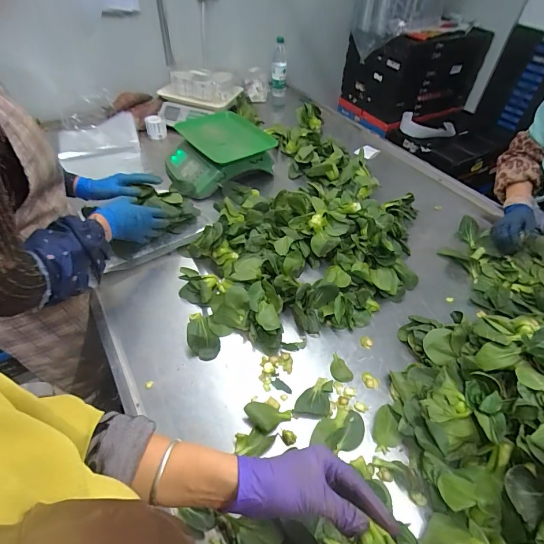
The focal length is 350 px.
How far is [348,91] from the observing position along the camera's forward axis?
74.04 inches

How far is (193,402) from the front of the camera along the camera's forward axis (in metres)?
0.604

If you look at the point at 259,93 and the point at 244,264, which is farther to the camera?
the point at 259,93

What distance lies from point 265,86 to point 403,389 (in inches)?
54.10

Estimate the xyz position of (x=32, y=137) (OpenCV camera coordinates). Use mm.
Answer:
(-370, -208, 538)

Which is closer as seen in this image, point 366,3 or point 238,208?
point 238,208

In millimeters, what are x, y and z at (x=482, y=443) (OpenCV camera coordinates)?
(313, 256, 518)

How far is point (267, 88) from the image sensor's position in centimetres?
150.9

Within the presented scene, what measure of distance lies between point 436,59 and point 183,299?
66.30 inches

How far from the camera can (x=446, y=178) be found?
1113 millimetres

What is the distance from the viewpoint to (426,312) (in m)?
0.766

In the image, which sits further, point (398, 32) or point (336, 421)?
point (398, 32)

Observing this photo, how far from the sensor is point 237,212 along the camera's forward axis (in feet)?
3.023

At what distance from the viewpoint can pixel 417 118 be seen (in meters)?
1.824

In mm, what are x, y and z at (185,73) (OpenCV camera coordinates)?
(-307, -702, 1229)

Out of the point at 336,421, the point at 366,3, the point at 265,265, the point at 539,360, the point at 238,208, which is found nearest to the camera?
the point at 539,360

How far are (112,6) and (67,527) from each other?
1.385 meters

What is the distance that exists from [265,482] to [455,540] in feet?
0.912

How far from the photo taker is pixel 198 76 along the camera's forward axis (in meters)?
1.228

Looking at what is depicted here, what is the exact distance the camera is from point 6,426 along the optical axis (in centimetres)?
19.1

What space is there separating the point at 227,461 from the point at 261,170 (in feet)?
2.933

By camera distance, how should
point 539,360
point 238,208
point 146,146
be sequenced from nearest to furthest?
point 539,360, point 238,208, point 146,146

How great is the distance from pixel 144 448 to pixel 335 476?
19.8 cm
